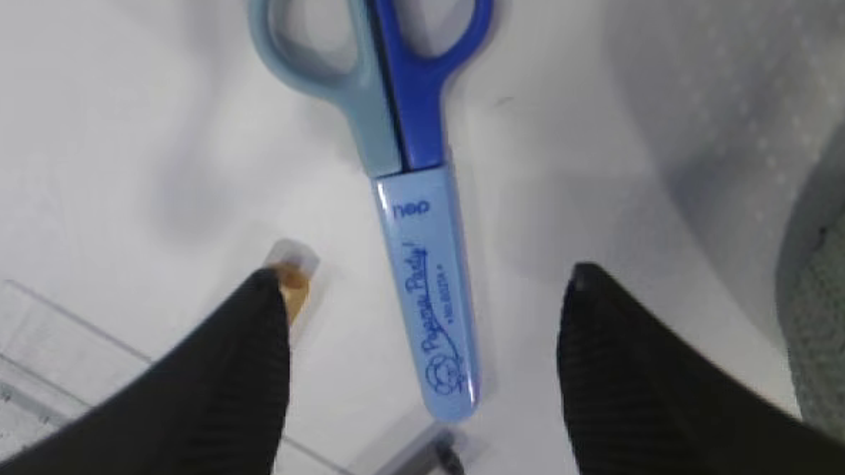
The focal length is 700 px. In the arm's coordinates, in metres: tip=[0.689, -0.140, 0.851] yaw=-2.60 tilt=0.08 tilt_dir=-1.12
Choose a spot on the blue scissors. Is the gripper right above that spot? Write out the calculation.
Blue scissors: pixel (388, 97)
Spot straight below the gripper: (417, 189)
Gap right in the image ≈ -0.006 m
Gap up in the image ≈ 0.020 m
Image right, in the arm's axes = (cos(yaw), sin(yaw)) = (cos(-2.60), sin(-2.60)) = (-0.857, -0.516)
Image up, in the arm's axes = (-sin(yaw), cos(yaw)) = (0.516, -0.857)
Move = gap right · image right + gap up · image up = -0.006 · (-0.857, -0.516) + 0.020 · (0.516, -0.857) = (0.015, -0.014) m
Goal = tip + move = (0.689, -0.140) + (0.015, -0.014) = (0.704, -0.154) m
Distance to move = √(0.015² + (-0.014)²) = 0.021 m
Lined up (within 0.02 m)? 0.021 ≥ 0.02, so no
